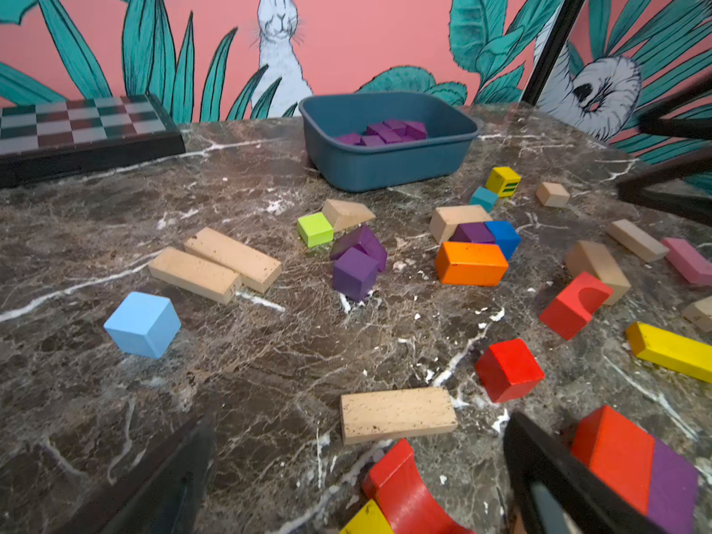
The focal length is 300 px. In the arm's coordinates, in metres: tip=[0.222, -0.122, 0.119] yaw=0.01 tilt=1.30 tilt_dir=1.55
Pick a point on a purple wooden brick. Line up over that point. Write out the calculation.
Purple wooden brick: at (356, 269)
Where the gripper would land: (332, 507)
Gap right in the picture ≈ 0.009 m
Gap up in the picture ≈ 0.148 m
Picture right, in the arm's axes = (cos(yaw), sin(yaw)) = (cos(0.01), sin(0.01)) = (1.000, 0.010)
Picture up, in the arm's axes = (-sin(yaw), cos(yaw)) = (-0.010, 1.000)
Move = gap right · picture right + gap up · picture up = 0.009 · (1.000, 0.010) + 0.148 · (-0.010, 1.000) = (0.008, 0.148) m
Target = tip + move = (0.222, -0.122) + (0.008, 0.148) = (0.230, 0.026) m
Length of the move = √(0.008² + 0.148²) = 0.148 m
Lined up before moving (within 0.02 m)? 0.148 ≥ 0.02, so no
